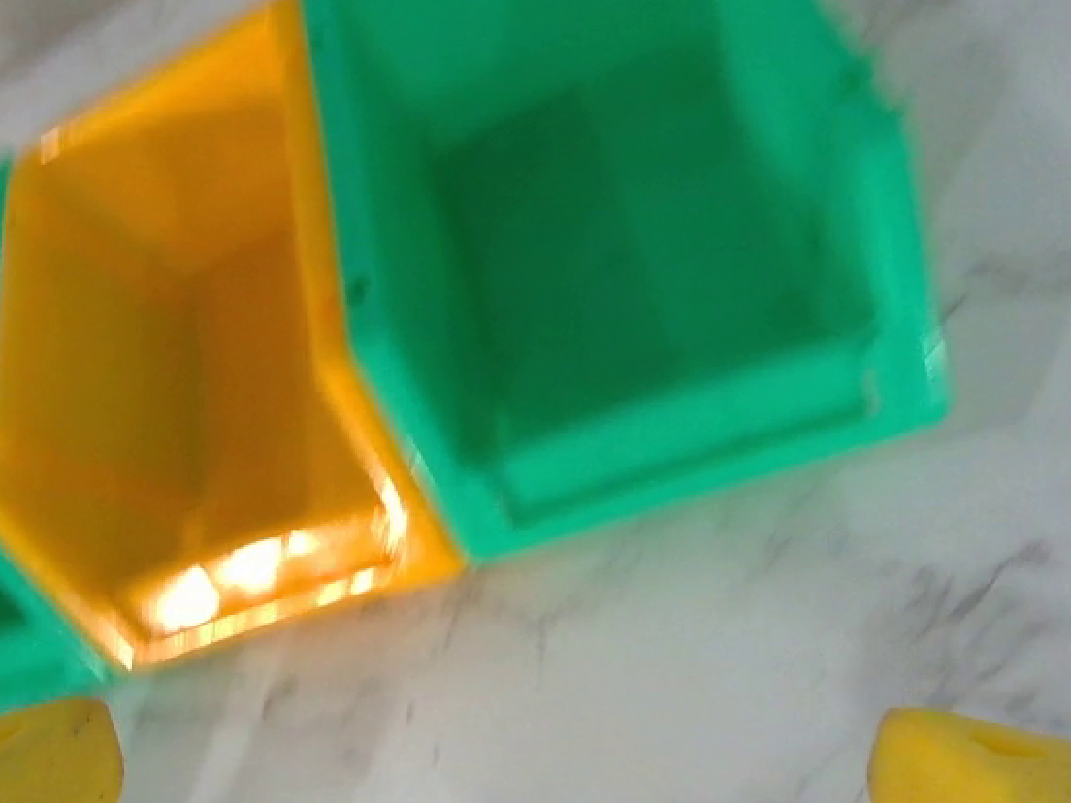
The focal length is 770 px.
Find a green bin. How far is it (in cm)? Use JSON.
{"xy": [635, 260], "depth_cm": 24.2}
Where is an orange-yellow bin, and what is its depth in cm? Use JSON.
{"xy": [194, 478], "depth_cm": 27.9}
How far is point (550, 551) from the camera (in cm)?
22.7
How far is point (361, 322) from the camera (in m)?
0.18
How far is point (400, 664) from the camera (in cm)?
23.4
